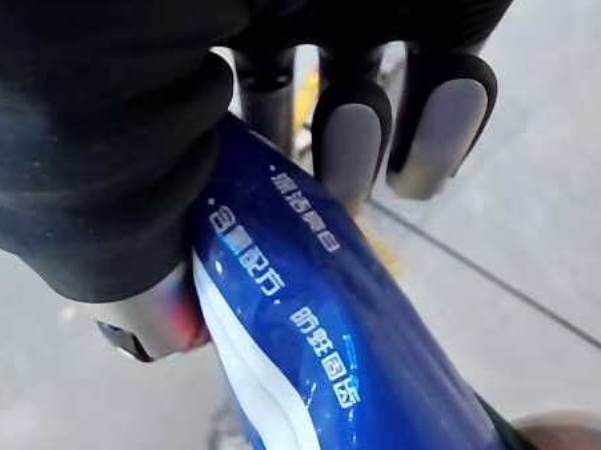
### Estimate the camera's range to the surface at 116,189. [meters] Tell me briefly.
From the viewpoint of this photo, the surface at 116,189 is 0.064 m away.

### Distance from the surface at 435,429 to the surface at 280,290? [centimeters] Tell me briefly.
The straight-line distance between the surface at 280,290 and the surface at 435,429 is 3.7 cm.

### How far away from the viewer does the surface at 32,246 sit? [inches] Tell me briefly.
The camera is separated from the surface at 32,246 by 2.7 in.

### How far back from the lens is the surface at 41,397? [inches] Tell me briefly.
The surface at 41,397 lies at roughly 36.4 in from the camera.

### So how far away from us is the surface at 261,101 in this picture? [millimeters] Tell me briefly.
The distance between the lens and the surface at 261,101 is 107 mm.

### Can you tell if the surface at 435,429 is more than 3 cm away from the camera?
Yep

